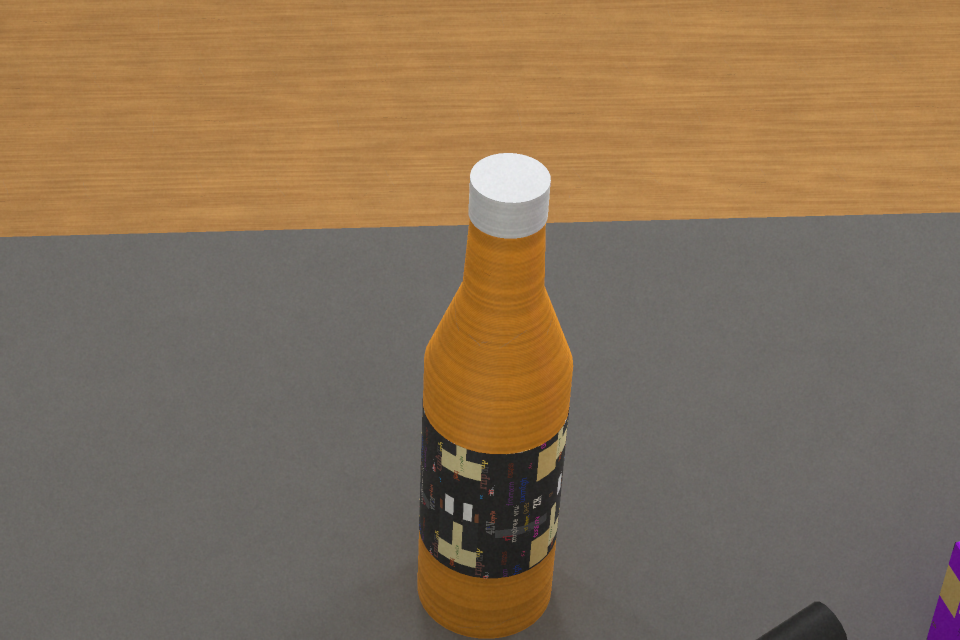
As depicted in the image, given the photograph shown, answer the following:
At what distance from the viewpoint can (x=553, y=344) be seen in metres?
0.791

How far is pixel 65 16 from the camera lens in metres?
2.306

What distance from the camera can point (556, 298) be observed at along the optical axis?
105.1 centimetres

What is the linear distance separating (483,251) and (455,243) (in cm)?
32.4

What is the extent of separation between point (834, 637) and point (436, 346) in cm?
19.5

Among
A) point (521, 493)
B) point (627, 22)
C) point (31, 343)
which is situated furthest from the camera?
point (627, 22)

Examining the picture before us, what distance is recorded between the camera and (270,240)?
1.077 meters

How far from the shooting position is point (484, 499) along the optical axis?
82.2 centimetres

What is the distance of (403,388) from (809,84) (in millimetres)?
1366

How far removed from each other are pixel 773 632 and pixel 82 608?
30.2cm

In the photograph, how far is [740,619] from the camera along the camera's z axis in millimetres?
895

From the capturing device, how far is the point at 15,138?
2132mm

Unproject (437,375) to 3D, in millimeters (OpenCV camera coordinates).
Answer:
(-17, 22, 797)

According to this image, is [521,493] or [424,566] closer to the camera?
[521,493]

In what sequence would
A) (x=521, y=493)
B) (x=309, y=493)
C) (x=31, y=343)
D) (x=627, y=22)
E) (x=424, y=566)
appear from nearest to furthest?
(x=521, y=493) < (x=424, y=566) < (x=309, y=493) < (x=31, y=343) < (x=627, y=22)

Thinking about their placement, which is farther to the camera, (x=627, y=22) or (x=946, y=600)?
(x=627, y=22)

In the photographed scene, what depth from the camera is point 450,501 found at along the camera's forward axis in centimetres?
83.1

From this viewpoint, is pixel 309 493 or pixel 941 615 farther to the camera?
pixel 309 493

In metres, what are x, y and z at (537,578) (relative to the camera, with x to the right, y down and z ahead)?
(0.025, 0.111, 0.868)

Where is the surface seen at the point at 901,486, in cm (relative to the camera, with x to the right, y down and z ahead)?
(20.0, 7.9, 96.0)

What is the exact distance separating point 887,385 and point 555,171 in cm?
113.9

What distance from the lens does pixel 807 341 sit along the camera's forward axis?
1.034 m

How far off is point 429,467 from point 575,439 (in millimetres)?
158
